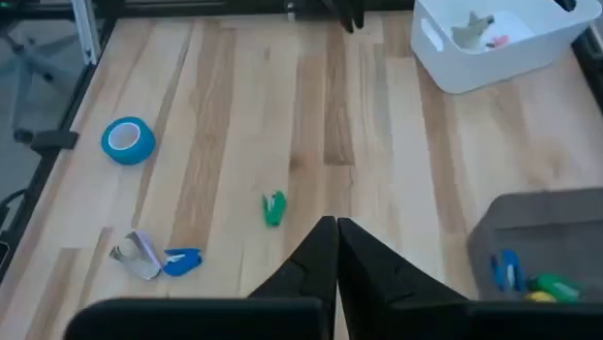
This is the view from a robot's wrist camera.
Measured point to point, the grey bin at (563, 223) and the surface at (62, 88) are 703 mm apart.
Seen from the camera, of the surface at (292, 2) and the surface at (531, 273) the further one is the surface at (292, 2).
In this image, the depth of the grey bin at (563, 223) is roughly 367 mm.
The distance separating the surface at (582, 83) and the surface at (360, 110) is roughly 307 mm.
